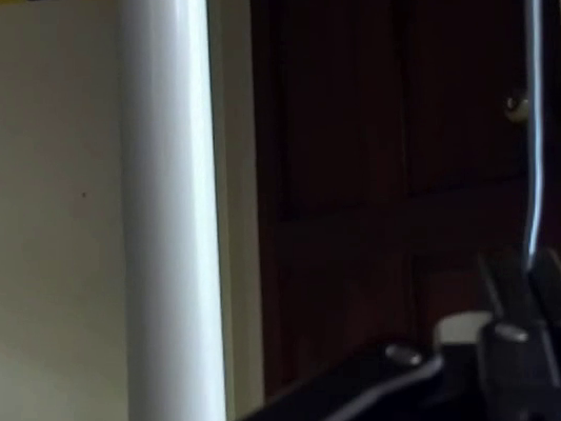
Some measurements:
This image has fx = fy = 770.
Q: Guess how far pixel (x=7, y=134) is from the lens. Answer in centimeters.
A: It's roughly 170.3 centimeters from the lens.
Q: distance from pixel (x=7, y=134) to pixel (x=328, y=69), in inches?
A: Looks like 27.0 inches.
